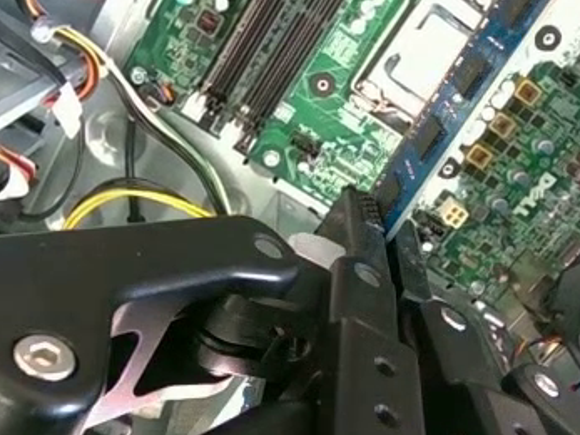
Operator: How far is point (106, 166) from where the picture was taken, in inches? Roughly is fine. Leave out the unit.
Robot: 13
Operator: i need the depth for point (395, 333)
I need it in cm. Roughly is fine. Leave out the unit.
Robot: 11
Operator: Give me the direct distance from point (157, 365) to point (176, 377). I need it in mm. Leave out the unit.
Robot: 4
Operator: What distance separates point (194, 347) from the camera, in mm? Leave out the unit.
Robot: 113
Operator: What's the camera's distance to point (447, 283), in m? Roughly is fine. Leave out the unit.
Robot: 0.36
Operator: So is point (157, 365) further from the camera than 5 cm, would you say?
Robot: Yes.
